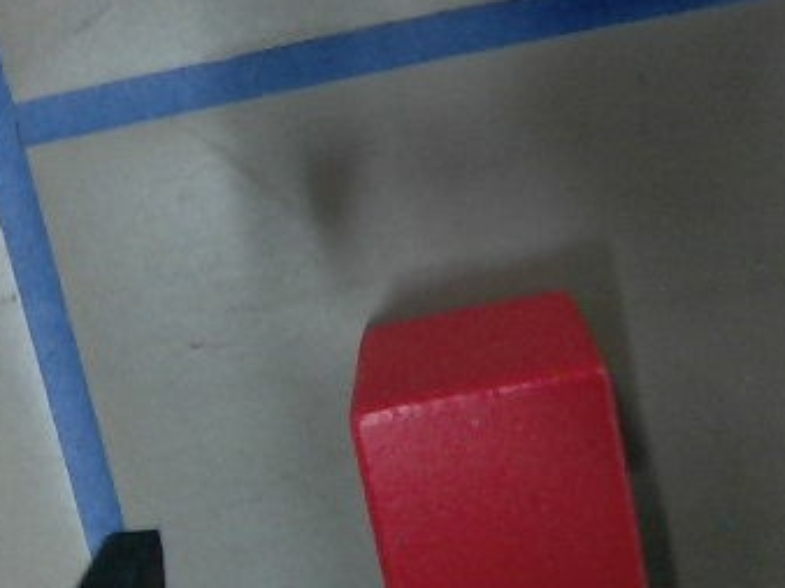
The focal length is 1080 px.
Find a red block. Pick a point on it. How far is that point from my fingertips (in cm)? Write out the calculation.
Where the fingertips would meet: at (500, 551), depth ~ 16.0 cm
Red block: at (486, 414), depth ~ 19.6 cm
Ahead = object depth - fingertip depth = 19.6 - 16.0 = 3.6 cm
Right of the fingertips ~ 0.0 cm
Down from the fingertips ~ -1.2 cm
Distance = sqrt(ahead**2 + right**2 + down**2) = sqrt(3.6**2 + 0.0**2 + (-1.2)**2) = 3.8 cm
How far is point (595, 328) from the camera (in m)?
0.243
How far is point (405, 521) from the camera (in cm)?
19.9
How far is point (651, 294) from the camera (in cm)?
24.1
